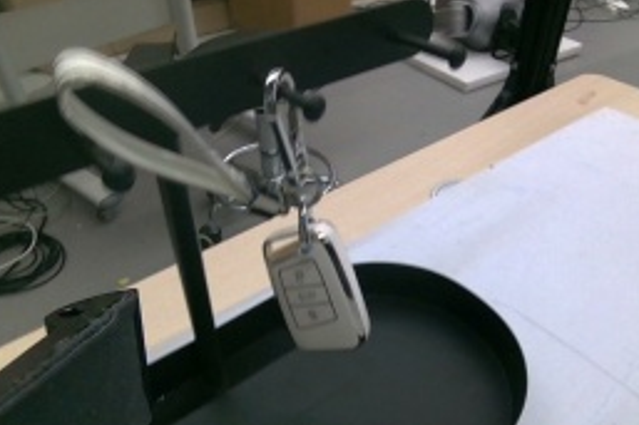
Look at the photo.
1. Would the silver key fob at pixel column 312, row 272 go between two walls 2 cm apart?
no
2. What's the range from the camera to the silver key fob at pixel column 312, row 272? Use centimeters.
23.8 cm
